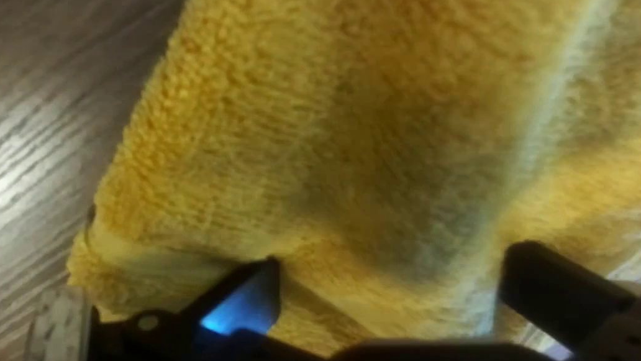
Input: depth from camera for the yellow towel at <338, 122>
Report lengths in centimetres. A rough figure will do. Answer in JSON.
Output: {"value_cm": 12}
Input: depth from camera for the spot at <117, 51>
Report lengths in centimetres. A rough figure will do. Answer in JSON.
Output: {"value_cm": 10}
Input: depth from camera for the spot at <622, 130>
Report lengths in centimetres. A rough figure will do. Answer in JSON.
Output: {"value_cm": 12}
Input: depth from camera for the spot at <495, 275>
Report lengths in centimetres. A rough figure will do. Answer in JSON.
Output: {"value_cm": 14}
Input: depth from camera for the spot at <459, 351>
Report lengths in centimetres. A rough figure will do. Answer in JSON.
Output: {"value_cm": 9}
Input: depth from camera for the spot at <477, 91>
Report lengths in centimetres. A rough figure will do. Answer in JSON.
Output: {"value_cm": 11}
